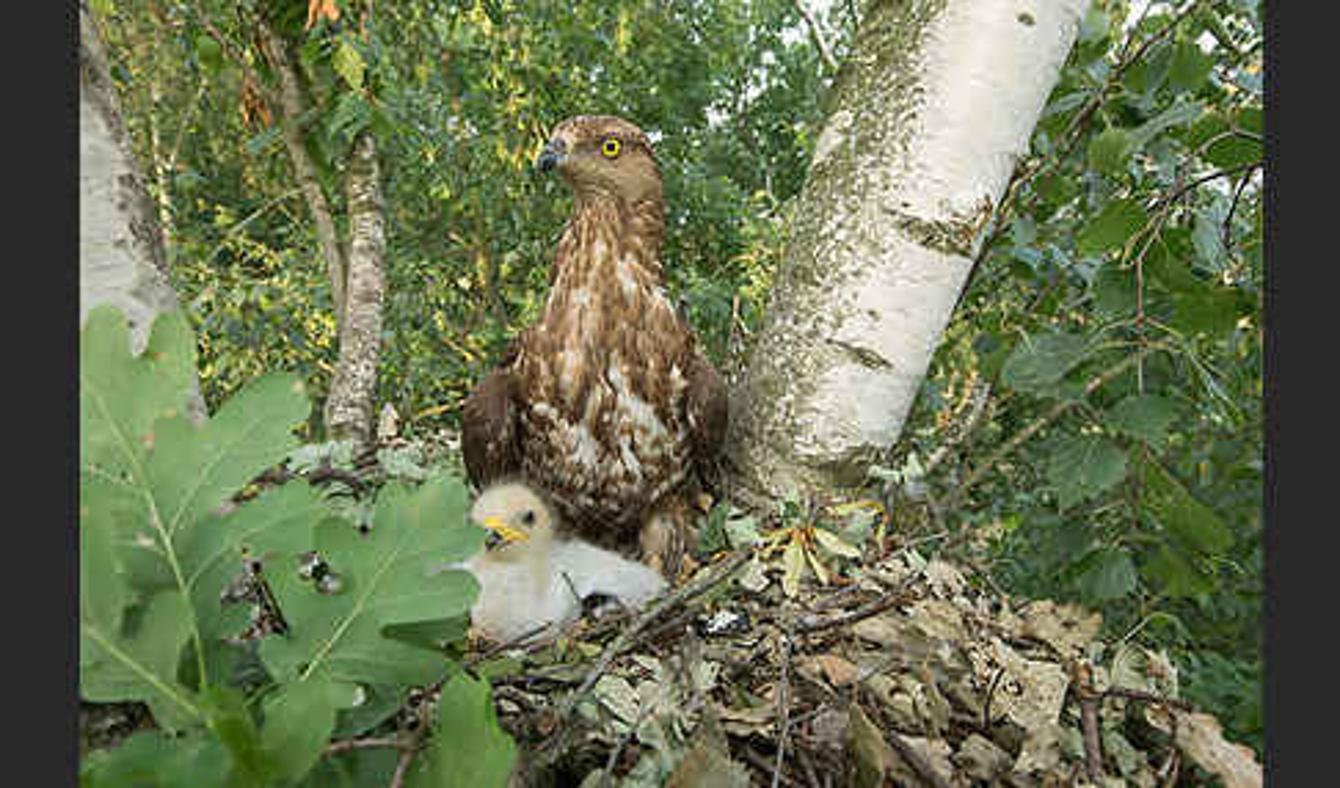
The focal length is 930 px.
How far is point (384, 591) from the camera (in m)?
0.50
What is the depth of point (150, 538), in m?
0.46
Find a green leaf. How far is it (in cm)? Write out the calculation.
Position in the image: (379, 591)
Endpoints: (279, 679), (464, 502)
Span in pixels = sqrt((464 - 279)^2 + (679 - 502)^2) = 256 px
Real span ≈ 13.8 cm
Depth = focal length * real span / span in pixels = 930 * 13.8 / 256 = 50.1 cm
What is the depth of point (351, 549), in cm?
50.4
